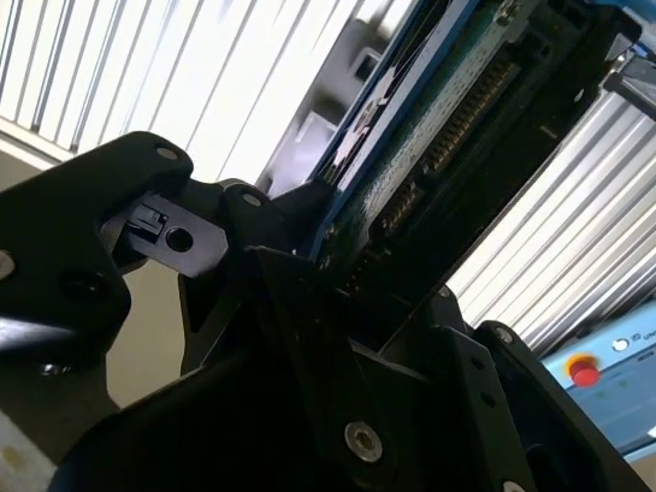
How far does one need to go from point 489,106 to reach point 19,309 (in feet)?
0.290

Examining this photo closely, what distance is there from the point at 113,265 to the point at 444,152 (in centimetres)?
6.8

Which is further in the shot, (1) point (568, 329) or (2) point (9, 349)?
(1) point (568, 329)

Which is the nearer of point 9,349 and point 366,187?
point 9,349

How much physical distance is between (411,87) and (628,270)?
1.683 feet

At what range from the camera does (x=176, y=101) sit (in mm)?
449

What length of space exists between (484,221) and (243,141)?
1.286ft

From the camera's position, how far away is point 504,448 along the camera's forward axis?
0.080 meters

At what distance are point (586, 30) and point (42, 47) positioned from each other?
486mm

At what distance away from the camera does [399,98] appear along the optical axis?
12.1 centimetres

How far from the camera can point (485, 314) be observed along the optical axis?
0.559m

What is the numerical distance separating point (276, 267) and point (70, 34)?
44.5 cm

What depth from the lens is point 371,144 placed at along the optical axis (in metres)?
0.126

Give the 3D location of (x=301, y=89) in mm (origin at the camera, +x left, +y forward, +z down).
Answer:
(24, 436, -144)

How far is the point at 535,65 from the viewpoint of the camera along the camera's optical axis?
91 mm

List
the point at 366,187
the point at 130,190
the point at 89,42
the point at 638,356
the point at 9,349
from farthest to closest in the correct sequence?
the point at 638,356, the point at 89,42, the point at 366,187, the point at 130,190, the point at 9,349

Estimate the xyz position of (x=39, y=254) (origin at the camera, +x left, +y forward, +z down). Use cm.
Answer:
(4.4, 7.2, 0.1)

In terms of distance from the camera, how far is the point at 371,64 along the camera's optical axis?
1.282 ft

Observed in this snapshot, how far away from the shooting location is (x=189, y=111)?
453 mm

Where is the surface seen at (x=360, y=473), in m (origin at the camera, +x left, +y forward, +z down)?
(-0.004, 0.063, 0.030)

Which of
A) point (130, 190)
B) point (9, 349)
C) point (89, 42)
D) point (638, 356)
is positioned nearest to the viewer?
point (9, 349)

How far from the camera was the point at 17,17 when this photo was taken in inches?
16.55

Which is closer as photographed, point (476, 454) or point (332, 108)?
point (476, 454)
